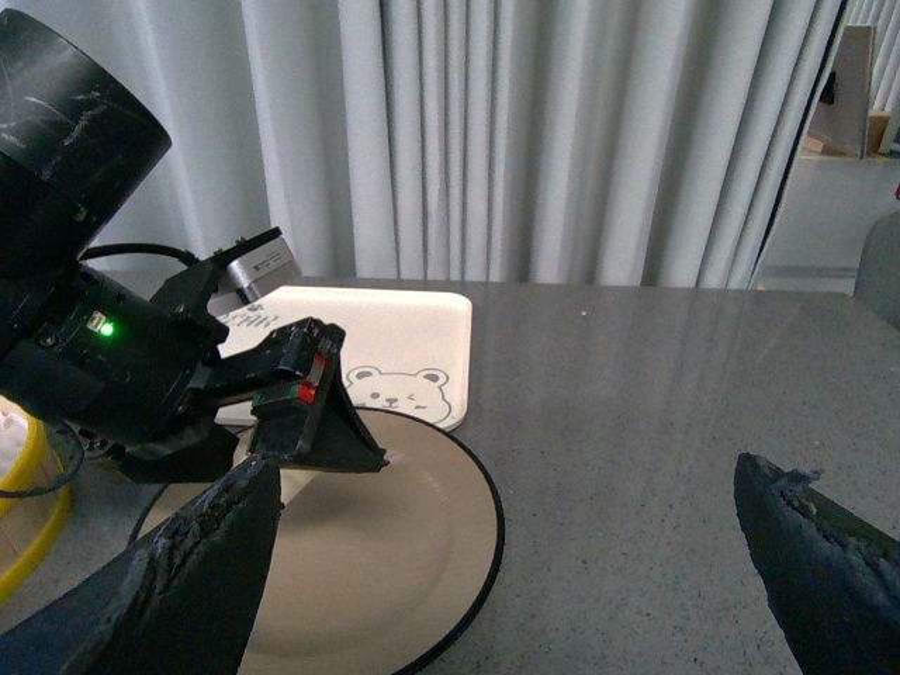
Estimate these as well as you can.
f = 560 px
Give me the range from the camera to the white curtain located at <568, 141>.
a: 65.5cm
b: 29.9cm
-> a: 65.5cm
